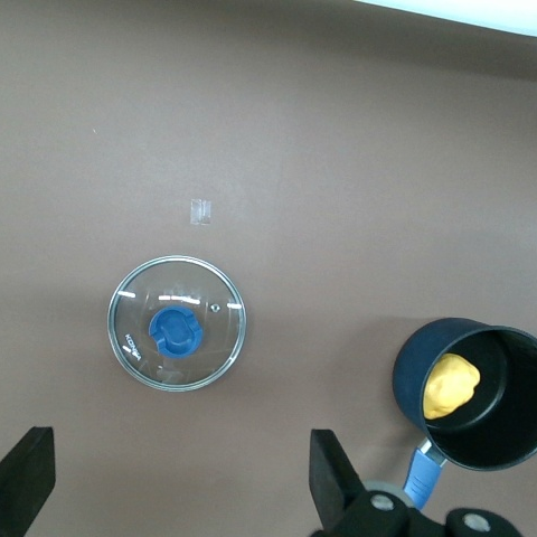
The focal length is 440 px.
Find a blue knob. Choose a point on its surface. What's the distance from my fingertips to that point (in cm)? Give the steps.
Where the fingertips would meet: at (184, 437), depth ≈ 16.4 cm
Blue knob: at (175, 329), depth ≈ 49.6 cm
Ahead = object depth − fingertip depth = 49.6 − 16.4 = 33.2 cm
Right of the fingertips ≈ -3.1 cm
Down from the fingertips ≈ 0.2 cm
Total distance = √(ahead² + right² + down²) = √(33.2² + (-3.1)² + 0.2²) = 33.3 cm
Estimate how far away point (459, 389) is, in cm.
51.8
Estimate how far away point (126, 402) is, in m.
0.554
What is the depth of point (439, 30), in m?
0.526
